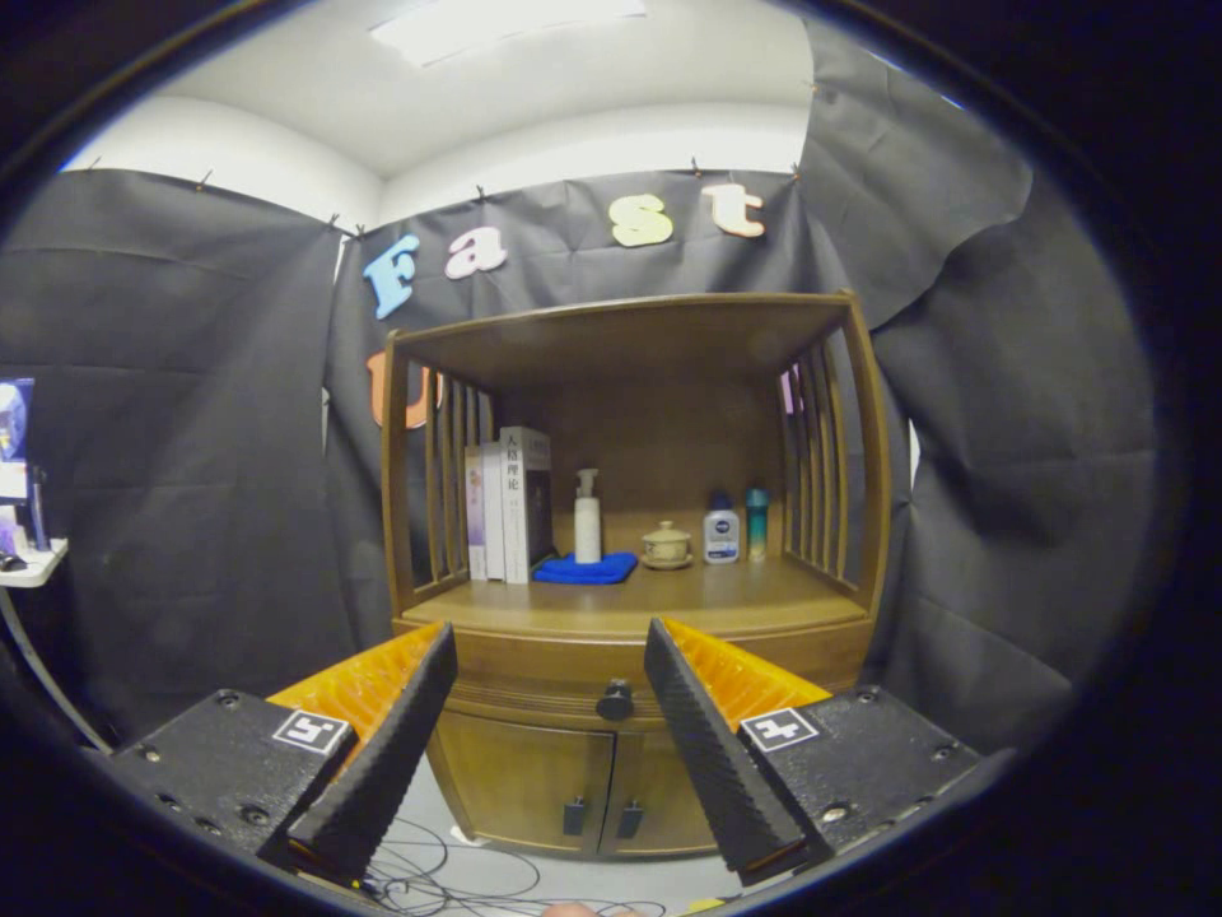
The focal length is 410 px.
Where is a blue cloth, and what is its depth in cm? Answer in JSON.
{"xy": [556, 571], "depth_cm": 60.8}
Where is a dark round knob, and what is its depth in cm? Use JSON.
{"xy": [612, 704], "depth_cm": 32.2}
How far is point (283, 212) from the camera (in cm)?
100.5
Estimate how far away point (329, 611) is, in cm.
108.4
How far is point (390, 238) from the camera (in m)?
1.36
